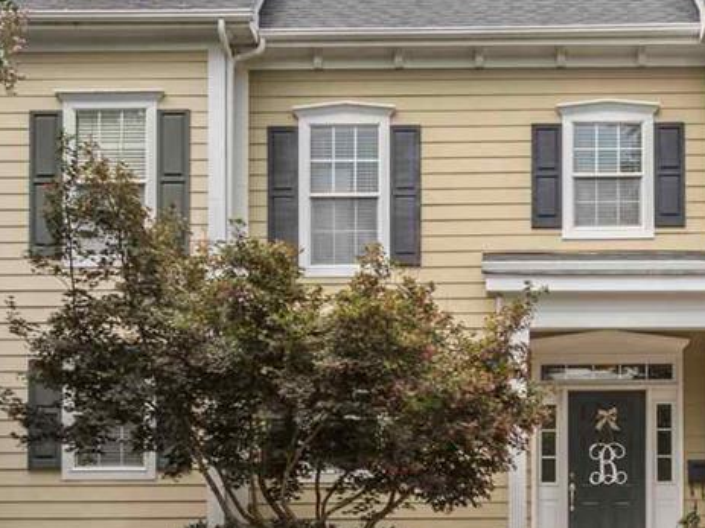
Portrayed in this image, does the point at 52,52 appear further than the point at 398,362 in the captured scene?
Yes

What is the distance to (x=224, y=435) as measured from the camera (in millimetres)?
13862

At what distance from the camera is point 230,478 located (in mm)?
14214

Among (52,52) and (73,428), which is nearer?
(73,428)

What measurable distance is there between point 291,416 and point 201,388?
2.66ft

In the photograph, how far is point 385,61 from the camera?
17389 mm

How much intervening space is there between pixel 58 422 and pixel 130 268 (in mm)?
1796

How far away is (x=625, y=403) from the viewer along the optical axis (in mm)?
17112

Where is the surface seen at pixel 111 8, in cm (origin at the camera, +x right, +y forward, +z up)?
(-251, 1714, 268)

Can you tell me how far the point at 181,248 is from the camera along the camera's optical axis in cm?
1452

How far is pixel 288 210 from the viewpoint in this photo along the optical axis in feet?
56.9

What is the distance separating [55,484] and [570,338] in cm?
561

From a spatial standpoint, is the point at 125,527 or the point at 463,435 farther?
the point at 125,527

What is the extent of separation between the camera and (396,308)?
13033 mm

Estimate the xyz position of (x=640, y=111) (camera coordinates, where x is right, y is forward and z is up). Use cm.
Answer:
(310, 1718, 165)

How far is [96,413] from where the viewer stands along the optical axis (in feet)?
46.0

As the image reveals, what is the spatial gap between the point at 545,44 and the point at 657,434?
14.3 feet

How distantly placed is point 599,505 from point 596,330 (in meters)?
1.90

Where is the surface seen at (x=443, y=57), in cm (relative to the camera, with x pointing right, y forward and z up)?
(99, 1732, 223)

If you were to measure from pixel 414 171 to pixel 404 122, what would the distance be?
543 millimetres

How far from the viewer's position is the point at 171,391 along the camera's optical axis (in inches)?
535
